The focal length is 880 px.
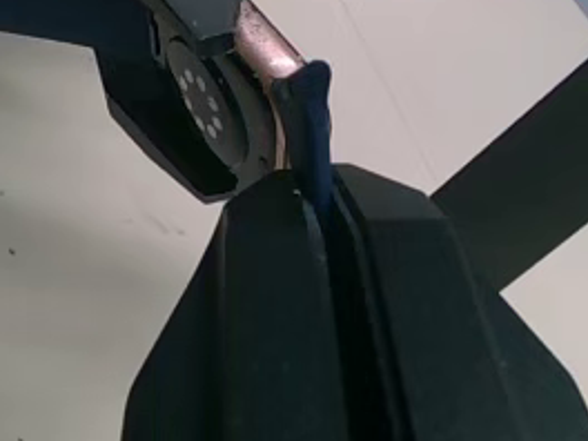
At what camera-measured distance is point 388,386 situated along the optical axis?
66mm

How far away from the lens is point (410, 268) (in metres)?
0.07

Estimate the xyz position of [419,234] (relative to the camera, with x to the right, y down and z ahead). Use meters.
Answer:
(0.011, 0.001, 0.077)

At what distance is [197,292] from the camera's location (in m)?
0.08

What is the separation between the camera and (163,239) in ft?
0.91

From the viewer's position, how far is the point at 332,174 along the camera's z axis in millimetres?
90

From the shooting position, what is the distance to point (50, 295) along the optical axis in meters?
0.23

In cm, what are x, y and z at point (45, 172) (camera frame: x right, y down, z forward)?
(-7.6, -1.5, 26.1)

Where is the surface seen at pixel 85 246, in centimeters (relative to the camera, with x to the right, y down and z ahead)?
(-6.1, 0.7, 25.3)

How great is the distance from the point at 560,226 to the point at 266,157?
0.18m

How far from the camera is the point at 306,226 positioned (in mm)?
80

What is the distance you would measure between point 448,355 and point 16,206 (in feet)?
0.66

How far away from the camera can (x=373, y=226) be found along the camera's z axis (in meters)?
0.08

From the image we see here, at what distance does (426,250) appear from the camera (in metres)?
0.08
